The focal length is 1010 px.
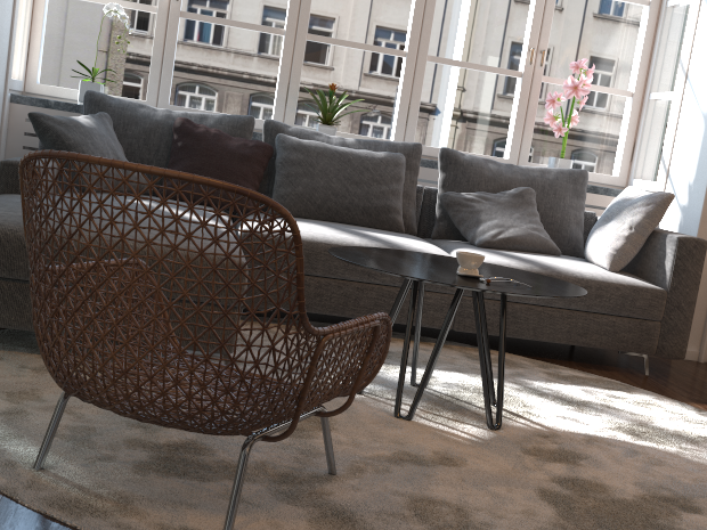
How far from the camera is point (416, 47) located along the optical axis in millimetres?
5679

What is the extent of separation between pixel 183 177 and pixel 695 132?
4.01m

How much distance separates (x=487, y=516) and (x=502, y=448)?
60 centimetres

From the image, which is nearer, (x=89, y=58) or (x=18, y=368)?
(x=18, y=368)

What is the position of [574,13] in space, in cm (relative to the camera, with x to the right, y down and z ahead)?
(1177, -1342, 5367)

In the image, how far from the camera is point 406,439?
113 inches

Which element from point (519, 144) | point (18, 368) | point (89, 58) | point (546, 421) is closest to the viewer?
point (18, 368)

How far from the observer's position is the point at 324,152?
4.93 meters

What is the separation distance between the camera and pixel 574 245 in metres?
5.20

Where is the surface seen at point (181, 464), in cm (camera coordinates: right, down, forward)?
(-41, 47, 240)

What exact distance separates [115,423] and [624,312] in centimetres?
258

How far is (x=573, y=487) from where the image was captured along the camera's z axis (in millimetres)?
2673

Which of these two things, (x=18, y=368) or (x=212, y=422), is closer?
(x=212, y=422)

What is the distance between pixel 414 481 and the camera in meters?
2.52

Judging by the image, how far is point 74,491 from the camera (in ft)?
6.97

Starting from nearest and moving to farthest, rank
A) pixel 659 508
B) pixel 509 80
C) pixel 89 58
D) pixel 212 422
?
pixel 212 422
pixel 659 508
pixel 509 80
pixel 89 58

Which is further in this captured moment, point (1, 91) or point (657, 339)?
point (1, 91)

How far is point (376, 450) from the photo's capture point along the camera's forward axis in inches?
107

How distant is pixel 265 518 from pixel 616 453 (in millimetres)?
1368

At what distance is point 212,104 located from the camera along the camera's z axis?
60375mm

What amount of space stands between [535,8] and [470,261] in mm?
3093

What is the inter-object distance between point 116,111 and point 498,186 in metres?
1.92

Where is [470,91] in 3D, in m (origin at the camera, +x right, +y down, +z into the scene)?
(6.41, -9.48, 55.23)
